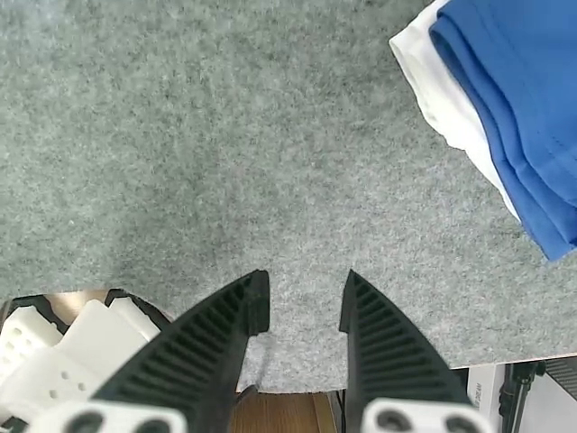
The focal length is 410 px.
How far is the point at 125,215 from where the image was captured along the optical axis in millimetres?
227

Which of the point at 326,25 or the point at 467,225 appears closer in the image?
the point at 326,25

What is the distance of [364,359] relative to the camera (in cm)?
9.4

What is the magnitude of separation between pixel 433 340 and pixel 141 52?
0.816 feet

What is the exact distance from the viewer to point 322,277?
253 millimetres

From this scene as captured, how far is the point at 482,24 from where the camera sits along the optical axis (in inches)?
6.82

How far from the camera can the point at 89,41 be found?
0.197 meters

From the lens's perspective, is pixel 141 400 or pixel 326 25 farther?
pixel 326 25

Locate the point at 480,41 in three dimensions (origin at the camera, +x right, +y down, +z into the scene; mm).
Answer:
(78, -75, 174)

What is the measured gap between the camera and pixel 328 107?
0.715 feet

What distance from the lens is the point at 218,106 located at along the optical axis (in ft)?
0.697

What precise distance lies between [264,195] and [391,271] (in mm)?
95

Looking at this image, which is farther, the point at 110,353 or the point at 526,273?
the point at 526,273

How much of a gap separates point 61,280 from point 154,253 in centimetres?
5.6

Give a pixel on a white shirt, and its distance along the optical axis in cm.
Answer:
(442, 99), 20.4 cm

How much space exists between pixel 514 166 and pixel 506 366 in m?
1.097

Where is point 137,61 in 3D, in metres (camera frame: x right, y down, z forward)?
(-0.079, -0.077, 0.202)

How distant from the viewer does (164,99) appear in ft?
0.686
